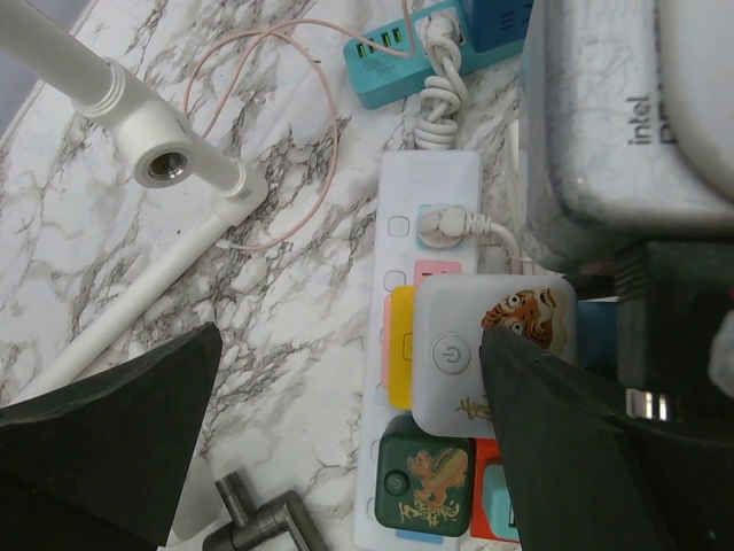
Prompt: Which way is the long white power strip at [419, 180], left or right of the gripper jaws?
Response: right

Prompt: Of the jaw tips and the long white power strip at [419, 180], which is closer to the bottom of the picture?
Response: the jaw tips

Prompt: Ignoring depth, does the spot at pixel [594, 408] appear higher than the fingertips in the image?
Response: no

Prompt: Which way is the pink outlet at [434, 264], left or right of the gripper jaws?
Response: right

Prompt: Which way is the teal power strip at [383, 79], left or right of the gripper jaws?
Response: right

